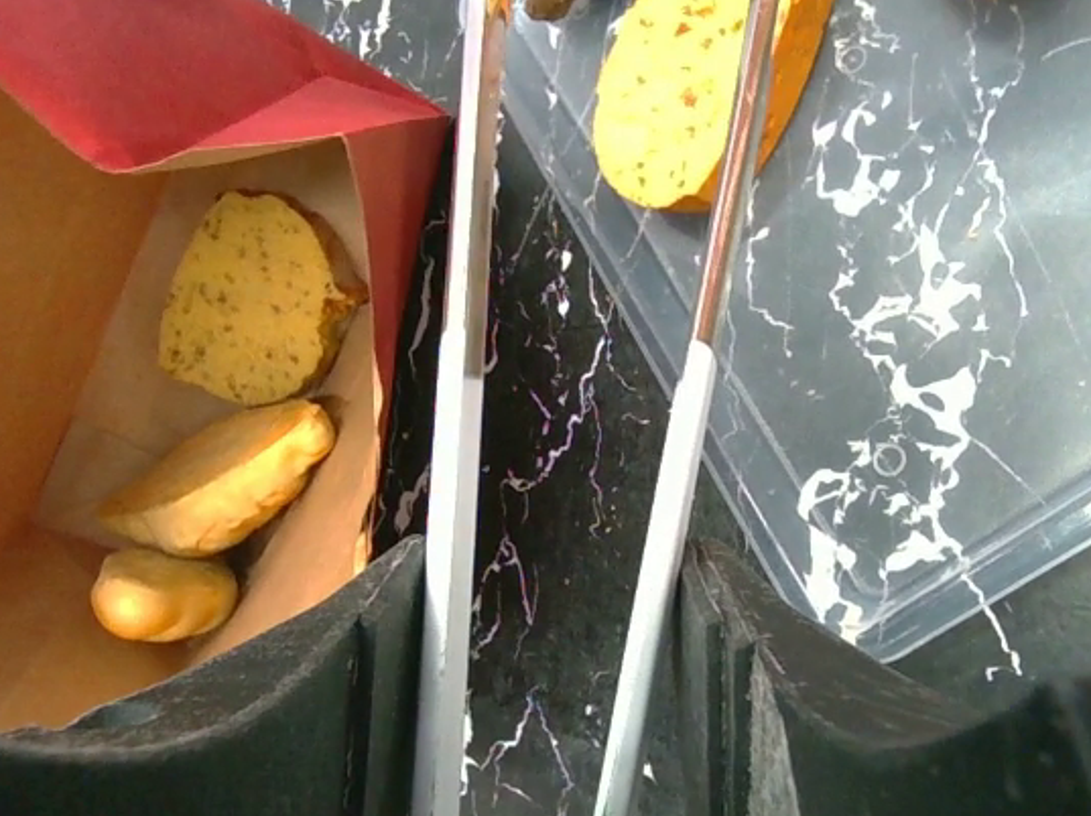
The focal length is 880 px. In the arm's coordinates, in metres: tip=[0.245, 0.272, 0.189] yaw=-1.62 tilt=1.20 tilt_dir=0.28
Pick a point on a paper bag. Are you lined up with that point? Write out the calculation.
Paper bag: at (3, 139)
Spot straight below the gripper: (911, 591)
Error right in the picture ≈ -0.266 m
Error up in the picture ≈ 0.173 m
Picture right, in the arm's axes = (cos(yaw), sin(yaw)) = (cos(-1.62), sin(-1.62)) = (-0.049, -0.999)
Picture up, in the arm's axes = (-sin(yaw), cos(yaw)) = (0.999, -0.049)
Move = error right × picture right + error up × picture up = -0.266 × (-0.049, -0.999) + 0.173 × (0.999, -0.049) = (0.186, 0.257) m
Goal = tip + move = (0.245, 0.272) + (0.186, 0.257) = (0.431, 0.529) m
Length of the move = √(0.186² + 0.257²) = 0.317 m
Lined up (within 0.02 m)? 0.317 ≥ 0.02, so no
